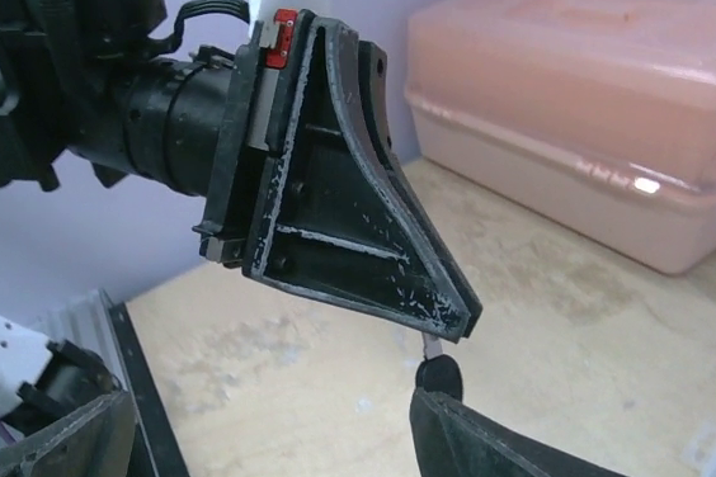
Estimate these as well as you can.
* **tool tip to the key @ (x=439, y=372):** 9 centimetres
